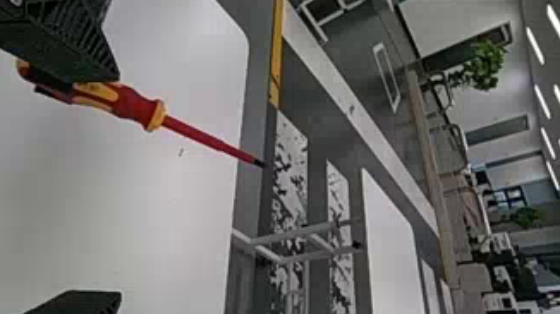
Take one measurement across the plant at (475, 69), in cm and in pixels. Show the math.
Actual size ≈ 88.0 cm
Endpoints: (470, 86), (484, 42)
Size in the image = √((484 − 470)² + (86 − 42)²) = 46 px
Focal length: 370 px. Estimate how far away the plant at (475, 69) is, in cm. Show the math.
Depth = focal length × actual size ÷ size in the image = 370 × 88.0 ÷ 46 = 707.8 cm
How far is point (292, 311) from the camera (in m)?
2.073
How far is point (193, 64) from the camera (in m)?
0.711
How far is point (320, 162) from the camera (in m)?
2.960
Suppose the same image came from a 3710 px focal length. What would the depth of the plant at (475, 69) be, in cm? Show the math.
Depth = focal length × actual size ÷ size in the image = 3710 × 88.0 ÷ 46 = 7097.4 cm
